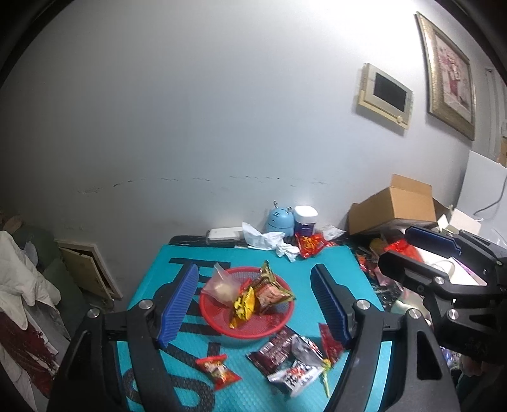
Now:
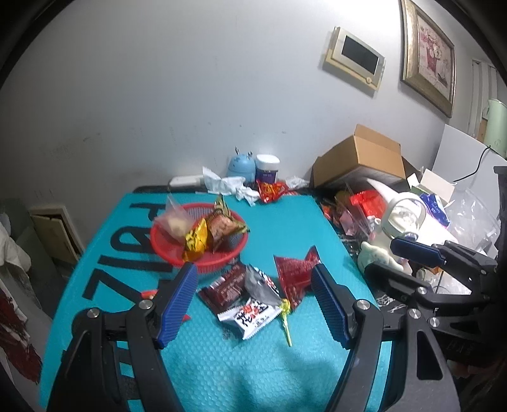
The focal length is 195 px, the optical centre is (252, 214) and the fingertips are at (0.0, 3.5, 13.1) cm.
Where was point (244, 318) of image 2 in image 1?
[291, 379]
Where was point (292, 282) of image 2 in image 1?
[333, 345]
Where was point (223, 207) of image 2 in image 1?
[269, 274]
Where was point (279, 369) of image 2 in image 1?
out of view
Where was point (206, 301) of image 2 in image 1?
[256, 364]
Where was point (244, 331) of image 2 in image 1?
[291, 390]
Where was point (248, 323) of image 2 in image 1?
[295, 383]
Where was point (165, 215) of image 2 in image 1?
[212, 283]
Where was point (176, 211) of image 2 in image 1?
[223, 279]
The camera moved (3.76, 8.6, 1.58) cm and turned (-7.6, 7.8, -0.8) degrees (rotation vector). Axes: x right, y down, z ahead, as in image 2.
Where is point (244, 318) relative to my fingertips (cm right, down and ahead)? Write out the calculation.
In image 1: (291, 379)
Lens distortion: too large to triangulate
Depth ≈ 24.1 cm
Right of the camera ≈ -1.1 cm
Down from the camera ≈ 14.4 cm
From the fingertips = (right, down, depth) - fingertips = (-1.1, 14.4, 24.1) - (0.0, 3.5, 13.1) = (-1.1, 10.9, 11.0) cm
Would closing now pinch that exact spot? no
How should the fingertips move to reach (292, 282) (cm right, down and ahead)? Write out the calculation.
In image 1: (333, 345)
Lens distortion: too large to triangulate
Depth ≈ 29.2 cm
Right of the camera ≈ 6.4 cm
Down from the camera ≈ 10.9 cm
From the fingertips = (right, down, depth) - fingertips = (6.4, 10.9, 29.2) - (0.0, 3.5, 13.1) = (6.4, 7.4, 16.1) cm
Would closing now pinch that exact spot? no
